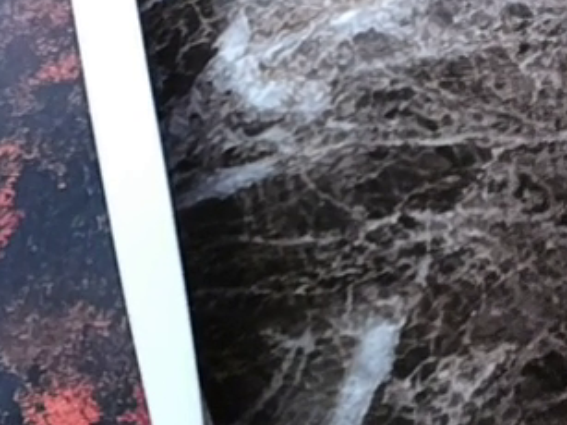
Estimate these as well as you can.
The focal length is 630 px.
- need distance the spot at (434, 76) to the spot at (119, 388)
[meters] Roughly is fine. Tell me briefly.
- Around 0.08 meters, point to point.
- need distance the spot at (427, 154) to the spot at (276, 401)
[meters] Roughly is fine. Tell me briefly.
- Around 0.05 meters, point to point.
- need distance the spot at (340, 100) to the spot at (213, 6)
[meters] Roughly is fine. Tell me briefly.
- Around 0.03 meters, point to point.
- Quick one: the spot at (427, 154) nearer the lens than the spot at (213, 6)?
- yep
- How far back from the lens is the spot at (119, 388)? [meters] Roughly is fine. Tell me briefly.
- Its depth is about 0.11 meters.
